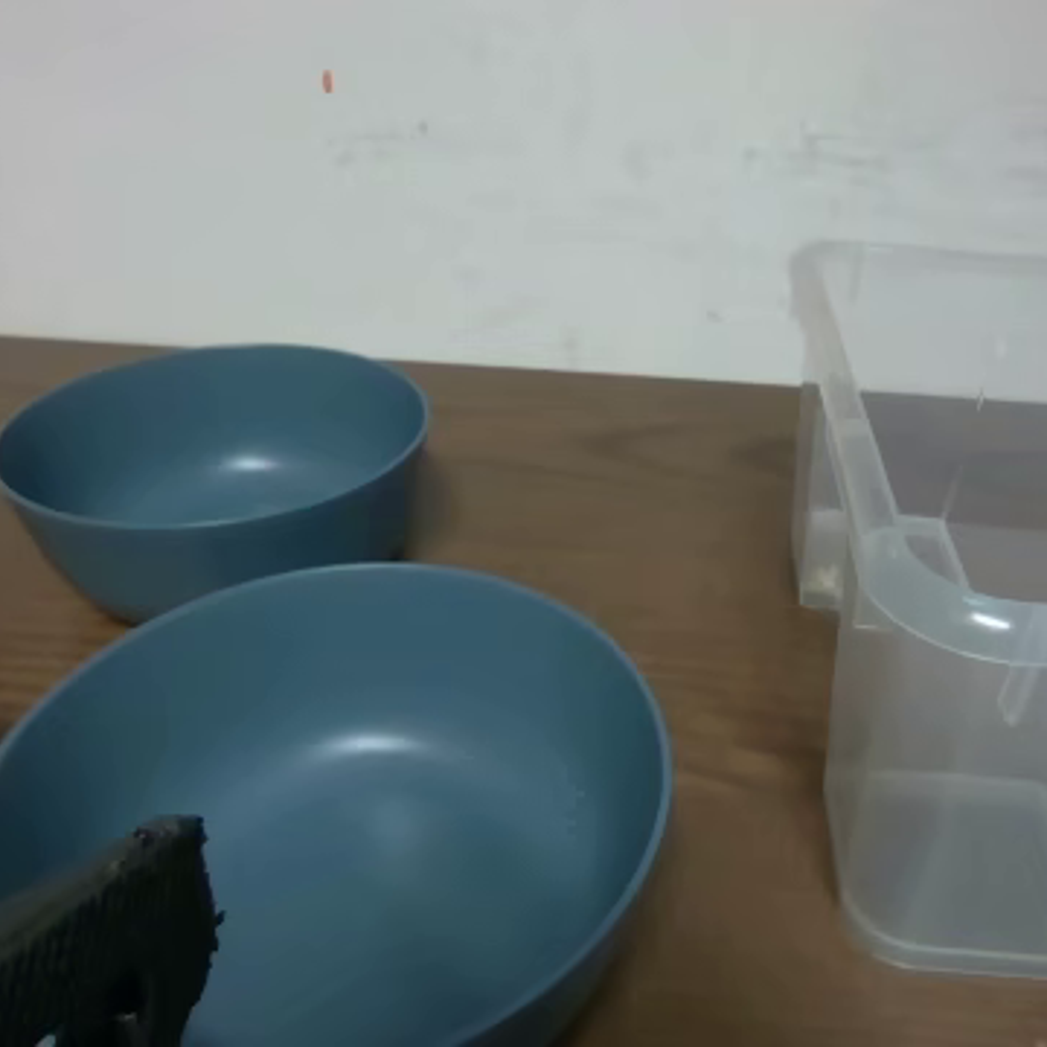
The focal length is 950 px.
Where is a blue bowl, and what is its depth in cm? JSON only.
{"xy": [207, 469], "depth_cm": 46.1}
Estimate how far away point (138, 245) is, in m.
0.580
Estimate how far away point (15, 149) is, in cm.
55.1
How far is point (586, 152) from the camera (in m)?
0.541
